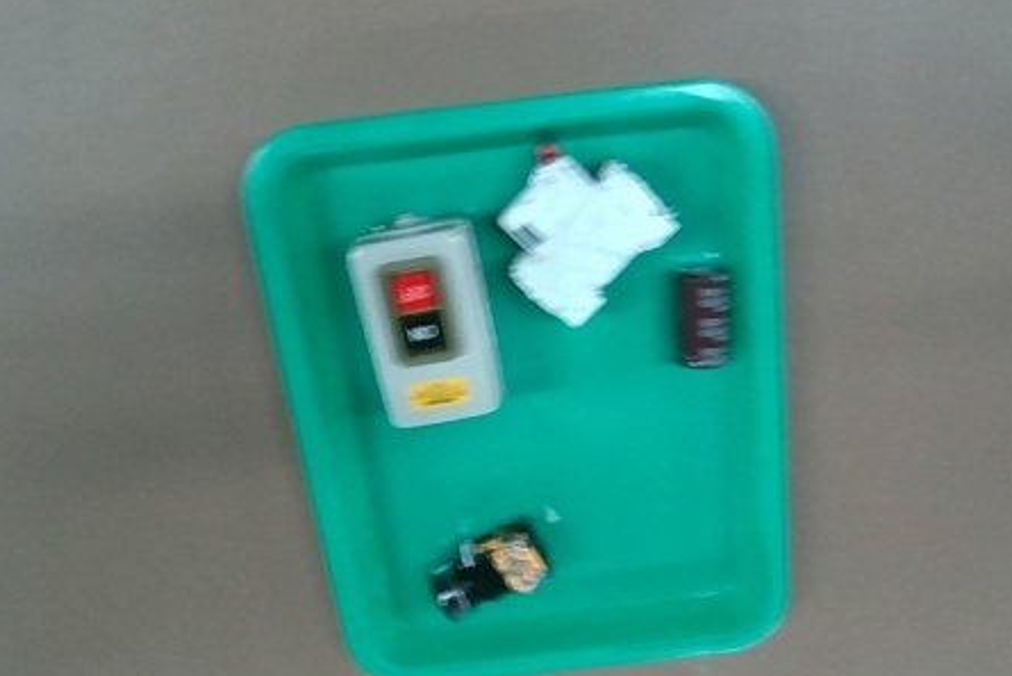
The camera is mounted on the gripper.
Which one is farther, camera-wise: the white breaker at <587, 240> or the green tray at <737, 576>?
the green tray

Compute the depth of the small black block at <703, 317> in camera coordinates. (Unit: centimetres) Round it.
46 cm

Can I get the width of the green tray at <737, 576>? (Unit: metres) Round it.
0.27 m

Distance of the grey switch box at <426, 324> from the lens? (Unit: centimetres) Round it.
43 cm

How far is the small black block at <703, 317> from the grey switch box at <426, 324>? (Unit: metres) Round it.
0.14 m

